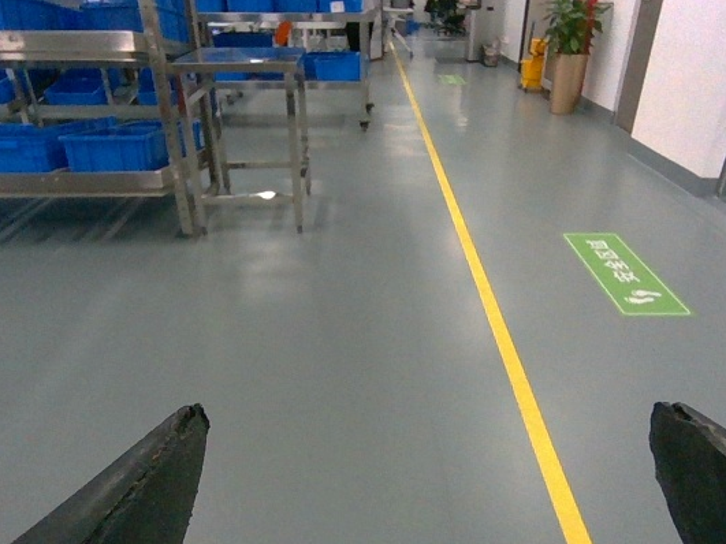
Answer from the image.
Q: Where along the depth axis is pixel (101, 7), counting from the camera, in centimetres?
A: 257.1 centimetres
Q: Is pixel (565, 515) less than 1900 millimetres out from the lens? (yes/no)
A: yes
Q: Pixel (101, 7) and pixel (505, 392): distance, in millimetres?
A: 2424 millimetres
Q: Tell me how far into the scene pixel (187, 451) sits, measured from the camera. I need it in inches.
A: 3.5 inches
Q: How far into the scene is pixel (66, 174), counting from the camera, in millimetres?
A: 2405 millimetres
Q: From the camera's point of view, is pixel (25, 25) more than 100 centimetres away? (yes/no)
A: yes
